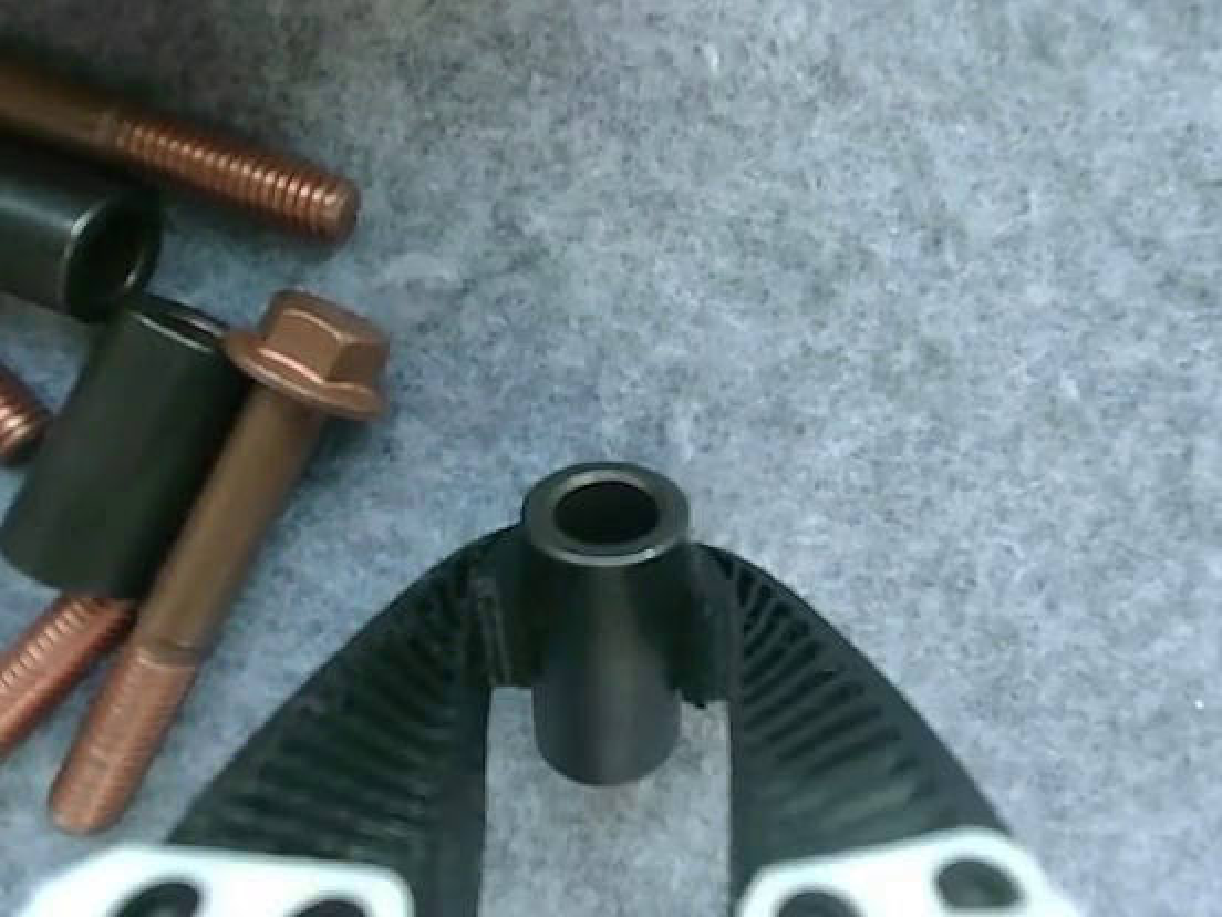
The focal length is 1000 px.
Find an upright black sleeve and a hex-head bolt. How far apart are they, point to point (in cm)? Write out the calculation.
Upright black sleeve: at (605, 632), depth: about 10.6 cm
Hex-head bolt: at (246, 497), depth: about 12.1 cm
Offset across the image: about 4.7 cm
Depth offset = 12.1 - 10.6 = 1.5 cm
Distance = sqrt(offset across the image^2 + depth offset^2) = sqrt(4.7^2 + 1.5^2) = 4.9 cm
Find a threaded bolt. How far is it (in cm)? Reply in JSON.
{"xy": [222, 142], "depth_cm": 12.1}
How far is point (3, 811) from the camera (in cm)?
13.7
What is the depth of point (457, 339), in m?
0.132
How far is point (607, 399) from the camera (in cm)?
13.3
